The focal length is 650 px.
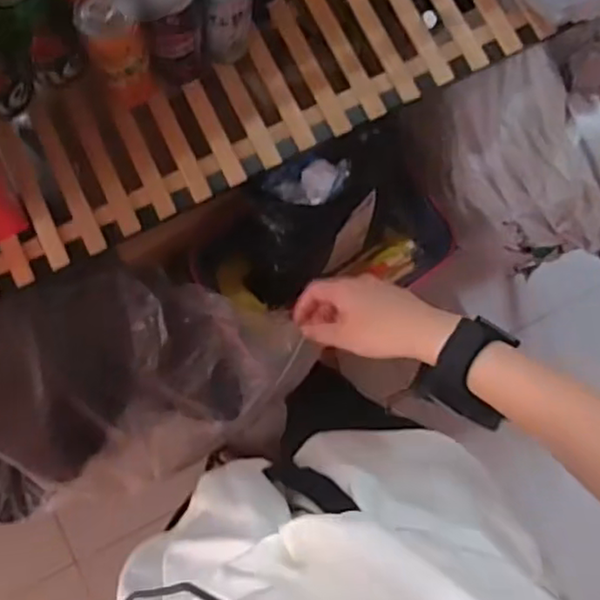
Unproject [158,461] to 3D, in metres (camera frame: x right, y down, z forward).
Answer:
(-0.194, 0.214, 0.861)

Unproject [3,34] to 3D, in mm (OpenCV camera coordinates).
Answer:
(-264, -238, 533)

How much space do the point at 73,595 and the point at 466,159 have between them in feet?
3.614

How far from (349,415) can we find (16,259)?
86.8 centimetres

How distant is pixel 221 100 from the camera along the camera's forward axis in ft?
2.199

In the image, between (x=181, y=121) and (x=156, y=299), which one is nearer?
(x=181, y=121)

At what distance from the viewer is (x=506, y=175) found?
0.812m

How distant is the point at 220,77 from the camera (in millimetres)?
673

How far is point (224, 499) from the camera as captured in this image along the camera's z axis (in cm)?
58.6

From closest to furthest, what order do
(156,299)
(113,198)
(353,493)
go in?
1. (353,493)
2. (113,198)
3. (156,299)

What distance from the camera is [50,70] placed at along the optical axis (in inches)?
23.87

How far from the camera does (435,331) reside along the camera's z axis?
48.7cm

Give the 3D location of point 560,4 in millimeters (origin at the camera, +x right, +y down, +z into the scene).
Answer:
(253, -295, 663)

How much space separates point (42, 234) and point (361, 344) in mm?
345

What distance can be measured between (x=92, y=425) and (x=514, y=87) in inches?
25.56

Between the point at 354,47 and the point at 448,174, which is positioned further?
the point at 448,174

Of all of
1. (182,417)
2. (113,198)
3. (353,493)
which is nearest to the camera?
(353,493)

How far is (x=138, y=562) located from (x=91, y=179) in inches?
15.02

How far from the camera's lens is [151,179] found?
652 millimetres

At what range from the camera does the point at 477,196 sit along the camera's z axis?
33.67 inches

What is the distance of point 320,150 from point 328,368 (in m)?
0.681

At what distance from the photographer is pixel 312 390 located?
137.9 centimetres

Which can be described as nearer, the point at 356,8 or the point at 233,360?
the point at 356,8
